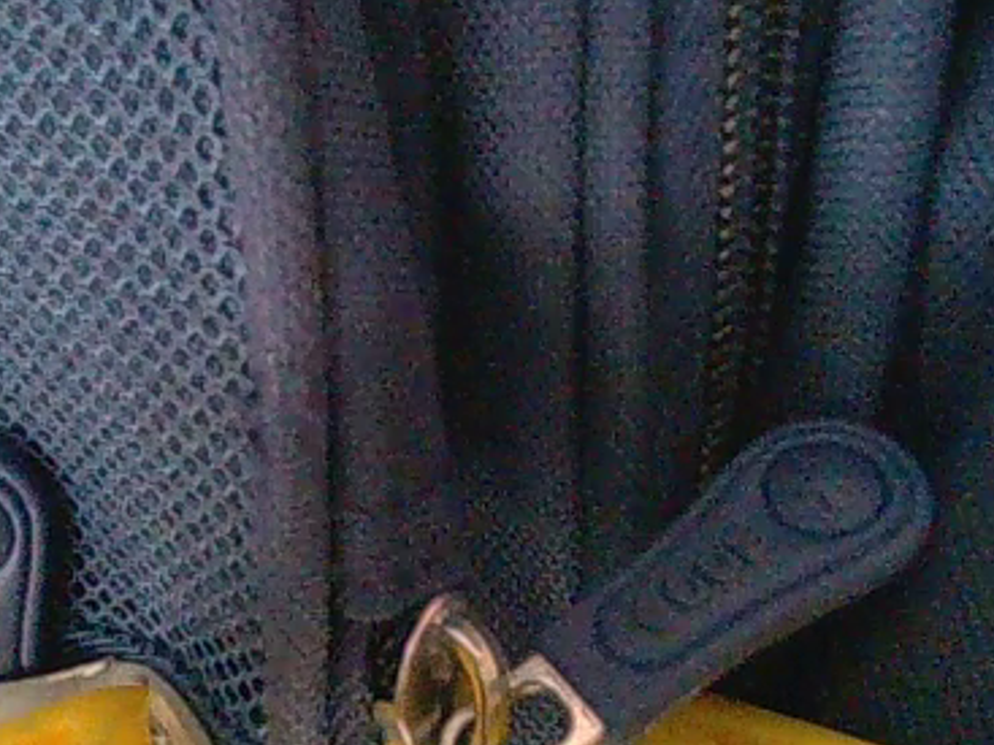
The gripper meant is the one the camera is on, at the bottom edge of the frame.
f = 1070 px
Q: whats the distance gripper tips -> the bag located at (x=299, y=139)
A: Roughly 54 millimeters.
